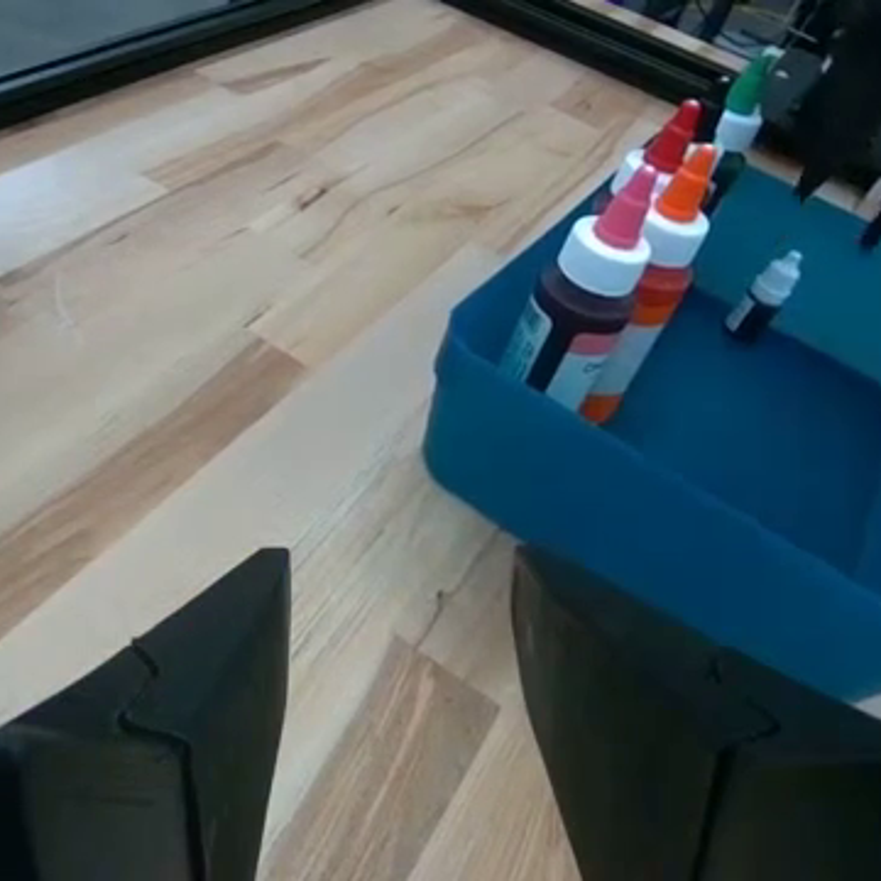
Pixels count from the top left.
Q1. What's the left-right, up-down, front-back correction to get the jaws on the pink-tipped bottle seen at <583, 304> in m?
A1. Estimate: 0.072 metres to the right, 0.010 metres up and 0.167 metres forward.

